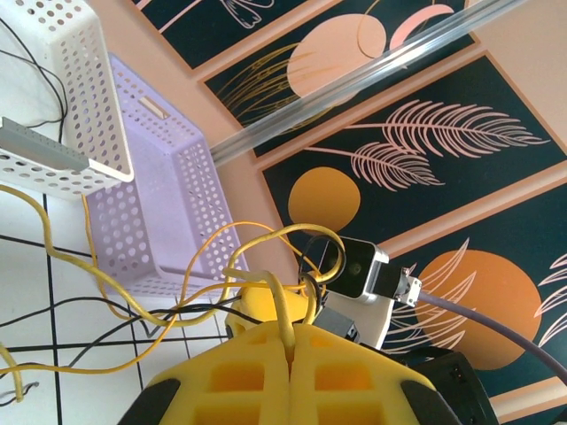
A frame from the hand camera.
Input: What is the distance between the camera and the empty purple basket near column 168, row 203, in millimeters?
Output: About 612 millimeters from the camera.
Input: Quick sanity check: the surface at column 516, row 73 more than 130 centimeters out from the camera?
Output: no
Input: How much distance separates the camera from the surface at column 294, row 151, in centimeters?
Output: It's 92.8 centimeters away.
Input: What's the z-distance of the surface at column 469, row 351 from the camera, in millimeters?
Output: 682 millimeters, roughly.
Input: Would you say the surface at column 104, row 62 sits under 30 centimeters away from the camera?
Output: no
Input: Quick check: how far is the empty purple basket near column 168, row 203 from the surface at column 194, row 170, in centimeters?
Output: They're about 10.0 centimeters apart.
